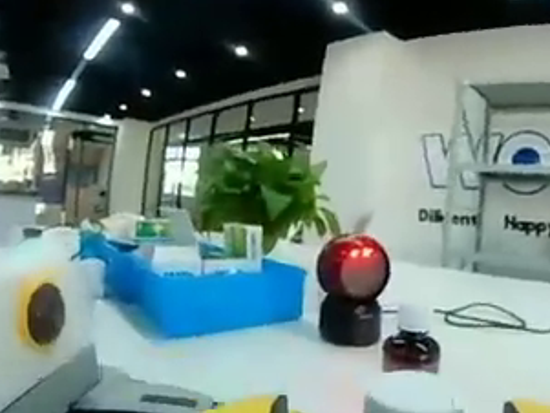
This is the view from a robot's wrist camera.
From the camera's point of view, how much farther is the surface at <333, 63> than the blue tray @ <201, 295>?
2.93 m.

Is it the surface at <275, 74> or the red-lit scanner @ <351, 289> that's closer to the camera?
The red-lit scanner @ <351, 289>.

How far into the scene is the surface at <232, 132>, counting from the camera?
5.41 m.

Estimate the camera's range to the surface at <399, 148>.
3.01 m.

